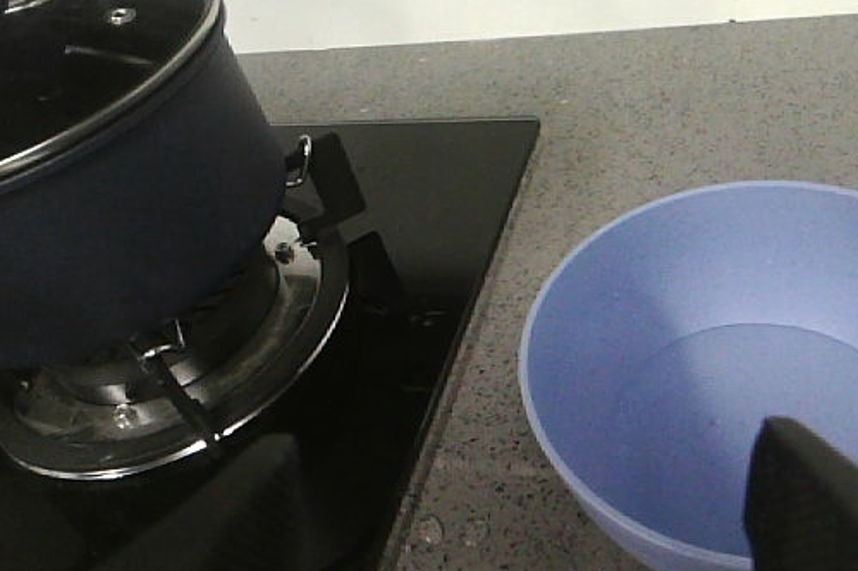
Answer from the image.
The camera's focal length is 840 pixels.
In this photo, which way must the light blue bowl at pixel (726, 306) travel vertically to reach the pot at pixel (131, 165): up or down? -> Up
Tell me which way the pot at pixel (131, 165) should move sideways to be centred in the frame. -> Right
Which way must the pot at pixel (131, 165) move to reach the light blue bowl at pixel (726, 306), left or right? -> Right
